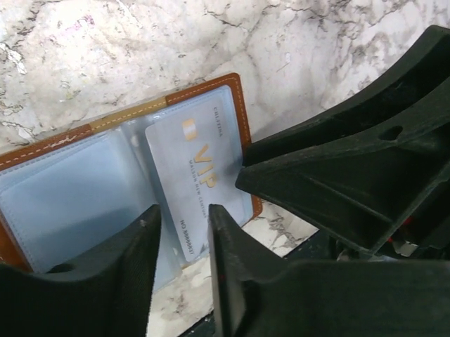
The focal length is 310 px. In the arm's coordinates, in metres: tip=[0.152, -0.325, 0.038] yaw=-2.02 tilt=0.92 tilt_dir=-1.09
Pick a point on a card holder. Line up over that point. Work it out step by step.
Card holder: at (50, 196)
Spot straight below the gripper: (162, 201)
Error right in the image ~ -0.056 m
Error up in the image ~ 0.012 m
Image right, in the arm's axes = (cos(yaw), sin(yaw)) = (cos(-2.02), sin(-2.02)) = (-0.434, -0.901)
Image up, in the arm's axes = (-sin(yaw), cos(yaw)) = (0.901, -0.434)
Move = error right * image right + error up * image up = -0.056 * (-0.434, -0.901) + 0.012 * (0.901, -0.434) = (0.035, 0.045) m
New position = tip + move = (0.152, -0.325) + (0.035, 0.045) = (0.187, -0.280) m
Distance to move = sqrt(0.035**2 + 0.045**2) = 0.057 m
Lined up before the move (within 0.02 m)? 0.057 >= 0.02, so no
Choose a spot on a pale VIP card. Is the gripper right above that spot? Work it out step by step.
Pale VIP card: at (197, 161)
Spot straight below the gripper: (162, 201)
Error right in the image ~ 0.024 m
Error up in the image ~ 0.020 m
Image right, in the arm's axes = (cos(yaw), sin(yaw)) = (cos(-2.02), sin(-2.02)) = (-0.434, -0.901)
Image up, in the arm's axes = (-sin(yaw), cos(yaw)) = (0.901, -0.434)
Move = error right * image right + error up * image up = 0.024 * (-0.434, -0.901) + 0.020 * (0.901, -0.434) = (0.008, -0.030) m
New position = tip + move = (0.152, -0.325) + (0.008, -0.030) = (0.160, -0.355) m
Distance to move = sqrt(0.008**2 + (-0.030)**2) = 0.031 m
Lined up (within 0.02 m)? 0.031 >= 0.02, so no
